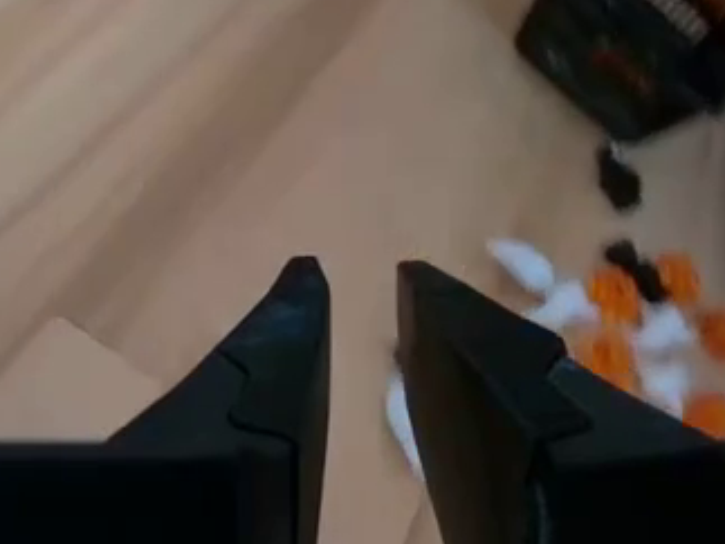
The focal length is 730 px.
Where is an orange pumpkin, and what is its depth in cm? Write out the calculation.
Position in the image: (611, 286)
Opposite edges: (615, 266), (615, 324)
Apparent span = 324 - 266 = 58 px
Real span ≈ 2.7 cm
Distance from the camera = focal length × real span / apparent span = 730 × 2.7 / 58 = 34.0 cm
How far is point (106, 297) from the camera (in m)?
0.24
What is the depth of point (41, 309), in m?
0.23
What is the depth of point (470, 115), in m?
0.35
